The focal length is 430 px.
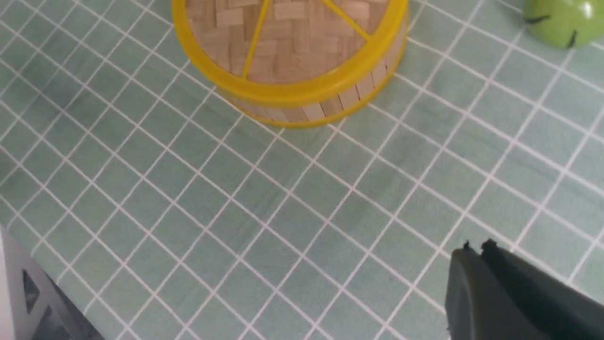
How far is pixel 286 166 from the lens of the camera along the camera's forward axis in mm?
446

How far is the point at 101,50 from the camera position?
55.1cm

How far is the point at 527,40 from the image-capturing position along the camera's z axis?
0.424 meters

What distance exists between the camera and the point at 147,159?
0.489m

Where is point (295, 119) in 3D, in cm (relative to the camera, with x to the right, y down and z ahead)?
(-1.6, -5.7, 42.2)

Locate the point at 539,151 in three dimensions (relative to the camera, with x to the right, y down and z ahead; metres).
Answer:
(0.209, -0.024, 0.395)

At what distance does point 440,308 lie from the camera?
0.379 meters

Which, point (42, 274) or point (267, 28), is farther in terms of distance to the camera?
point (42, 274)

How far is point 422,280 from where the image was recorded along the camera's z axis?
38.8cm

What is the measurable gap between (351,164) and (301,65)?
0.112 m

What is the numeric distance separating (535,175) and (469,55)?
0.136m

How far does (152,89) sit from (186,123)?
0.225 feet

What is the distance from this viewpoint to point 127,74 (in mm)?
529

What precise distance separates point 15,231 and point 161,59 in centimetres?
26.6

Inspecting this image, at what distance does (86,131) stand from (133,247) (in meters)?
0.164

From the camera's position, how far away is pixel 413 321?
382 mm

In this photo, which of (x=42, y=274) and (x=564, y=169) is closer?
(x=564, y=169)

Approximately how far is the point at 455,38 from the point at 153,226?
1.228 feet

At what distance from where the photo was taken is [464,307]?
9.3 cm

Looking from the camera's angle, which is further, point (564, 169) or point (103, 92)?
point (103, 92)

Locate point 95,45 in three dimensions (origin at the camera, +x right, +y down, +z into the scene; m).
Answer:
(-0.278, -0.170, 0.555)
